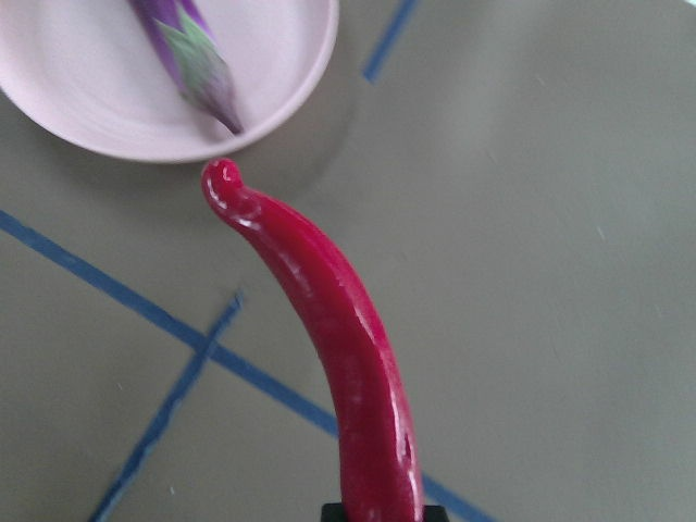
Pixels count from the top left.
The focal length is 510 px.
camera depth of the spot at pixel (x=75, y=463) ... 0.28 meters
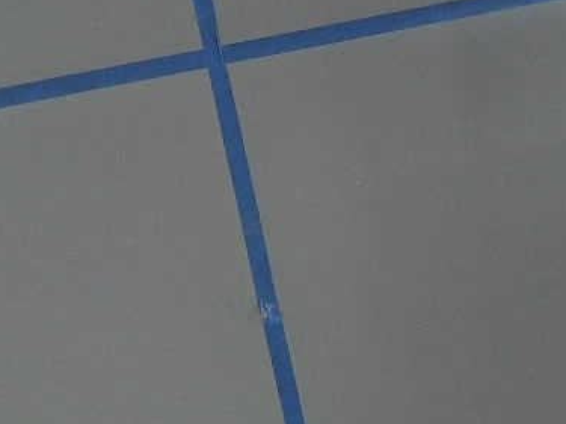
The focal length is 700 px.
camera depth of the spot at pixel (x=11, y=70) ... 0.37 meters
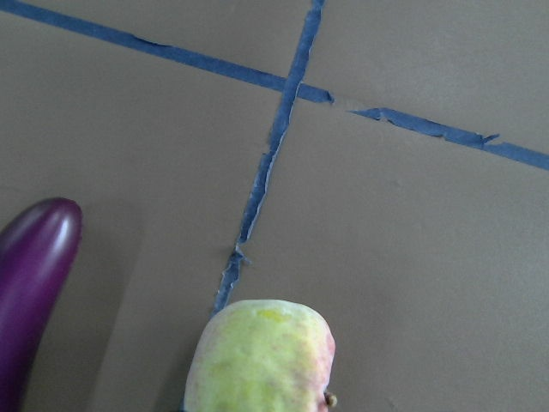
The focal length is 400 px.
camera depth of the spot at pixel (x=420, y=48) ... 0.26 meters
